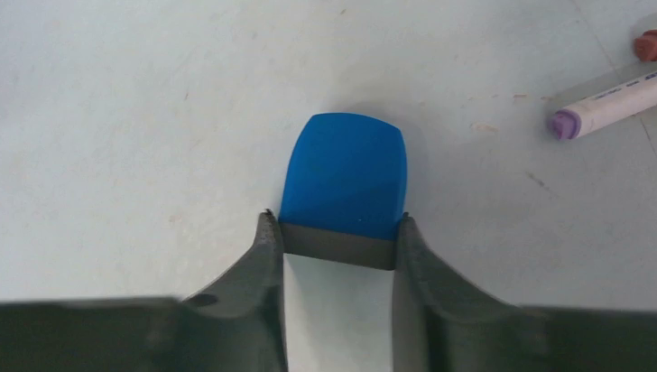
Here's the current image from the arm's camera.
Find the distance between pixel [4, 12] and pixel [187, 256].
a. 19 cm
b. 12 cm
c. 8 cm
b. 12 cm
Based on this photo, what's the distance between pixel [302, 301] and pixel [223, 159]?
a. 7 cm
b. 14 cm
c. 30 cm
a. 7 cm
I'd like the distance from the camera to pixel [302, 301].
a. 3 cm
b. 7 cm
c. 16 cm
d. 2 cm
c. 16 cm
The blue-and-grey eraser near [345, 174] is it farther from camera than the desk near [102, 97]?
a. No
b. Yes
a. No
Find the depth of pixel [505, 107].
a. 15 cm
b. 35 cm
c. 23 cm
a. 15 cm
